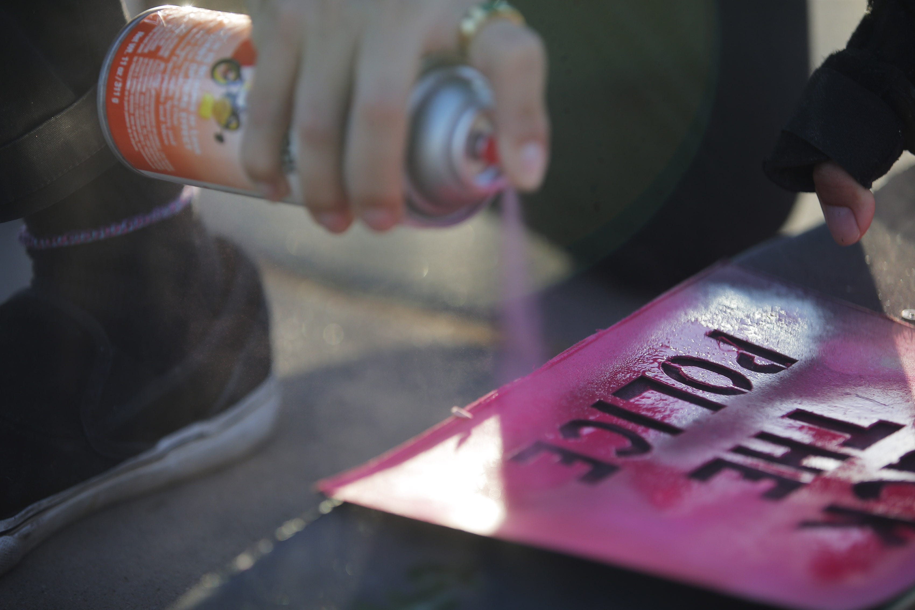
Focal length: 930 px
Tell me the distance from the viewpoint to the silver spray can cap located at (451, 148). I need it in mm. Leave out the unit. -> 357
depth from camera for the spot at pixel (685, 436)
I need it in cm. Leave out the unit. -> 41.5
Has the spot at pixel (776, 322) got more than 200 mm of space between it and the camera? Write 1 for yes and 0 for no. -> 1
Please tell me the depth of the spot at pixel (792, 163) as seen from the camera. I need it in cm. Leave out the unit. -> 52.1
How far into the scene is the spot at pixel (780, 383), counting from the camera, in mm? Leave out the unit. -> 452
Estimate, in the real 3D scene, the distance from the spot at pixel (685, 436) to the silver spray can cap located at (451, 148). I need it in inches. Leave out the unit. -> 6.6
